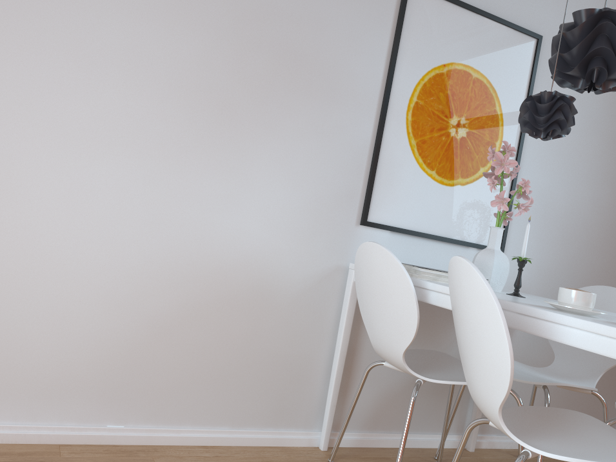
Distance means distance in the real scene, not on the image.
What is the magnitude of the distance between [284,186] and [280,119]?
0.26 metres

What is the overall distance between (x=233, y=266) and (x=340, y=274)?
471mm

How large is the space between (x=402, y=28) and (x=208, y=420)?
177 centimetres

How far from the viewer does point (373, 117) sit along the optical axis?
2395 millimetres

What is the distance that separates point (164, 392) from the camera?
208 cm

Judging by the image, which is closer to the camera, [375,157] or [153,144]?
[153,144]

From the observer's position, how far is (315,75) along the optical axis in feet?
7.42

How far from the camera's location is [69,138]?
6.15ft

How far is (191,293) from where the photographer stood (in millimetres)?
2104

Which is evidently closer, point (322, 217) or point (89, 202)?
point (89, 202)

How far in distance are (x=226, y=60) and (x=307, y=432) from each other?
4.94 ft

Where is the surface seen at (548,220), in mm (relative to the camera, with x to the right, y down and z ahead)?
(1192, -50, 2888)

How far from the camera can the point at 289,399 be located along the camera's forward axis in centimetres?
232

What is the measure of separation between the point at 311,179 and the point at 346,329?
622 mm

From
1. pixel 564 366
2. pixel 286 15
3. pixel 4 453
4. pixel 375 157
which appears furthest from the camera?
pixel 564 366

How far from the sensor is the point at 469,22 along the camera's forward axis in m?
2.57

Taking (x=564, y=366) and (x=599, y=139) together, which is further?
(x=599, y=139)

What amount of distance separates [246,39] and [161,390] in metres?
1.34

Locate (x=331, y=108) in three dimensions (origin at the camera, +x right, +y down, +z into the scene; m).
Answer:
(0.10, -0.50, 2.30)

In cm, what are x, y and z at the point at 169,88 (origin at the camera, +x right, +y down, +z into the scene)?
(-49, -51, 201)

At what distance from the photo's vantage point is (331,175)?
7.63 feet

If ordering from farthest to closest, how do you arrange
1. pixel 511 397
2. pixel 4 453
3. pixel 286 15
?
pixel 511 397, pixel 286 15, pixel 4 453

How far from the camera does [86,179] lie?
6.27 ft
